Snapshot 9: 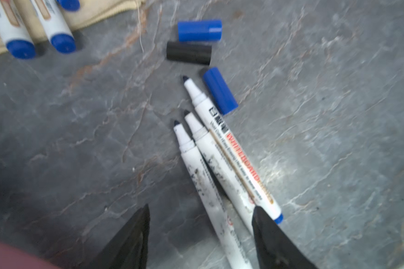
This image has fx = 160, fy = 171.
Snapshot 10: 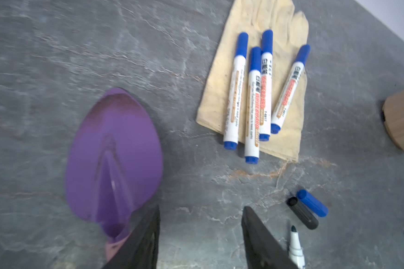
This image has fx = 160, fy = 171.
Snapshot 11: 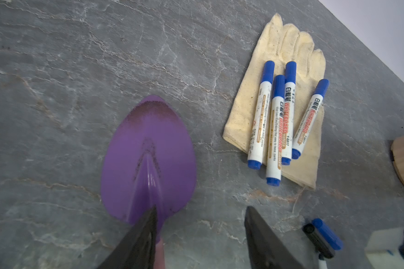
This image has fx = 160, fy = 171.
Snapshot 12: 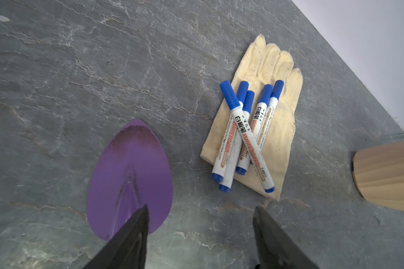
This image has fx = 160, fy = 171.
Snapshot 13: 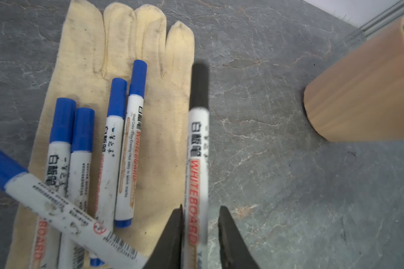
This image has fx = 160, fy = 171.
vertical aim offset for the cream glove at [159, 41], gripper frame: up by 3.6 inches
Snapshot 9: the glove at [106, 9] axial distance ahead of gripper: 3.2 inches
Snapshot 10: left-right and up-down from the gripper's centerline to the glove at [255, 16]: right by 3.4 inches, then up by 4.8 inches
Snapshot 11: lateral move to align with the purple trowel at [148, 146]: left by 1.4 inches
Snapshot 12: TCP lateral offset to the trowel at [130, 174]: left by 2.2 inches
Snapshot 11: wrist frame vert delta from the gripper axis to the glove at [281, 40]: up by 3.7 inches
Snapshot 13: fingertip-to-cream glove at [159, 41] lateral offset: left by 1.6 inches
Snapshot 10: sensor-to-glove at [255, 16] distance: 8.6 inches
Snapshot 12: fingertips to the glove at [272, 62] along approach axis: 8.8 inches
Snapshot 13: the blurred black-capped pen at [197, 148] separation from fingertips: 1.7 inches
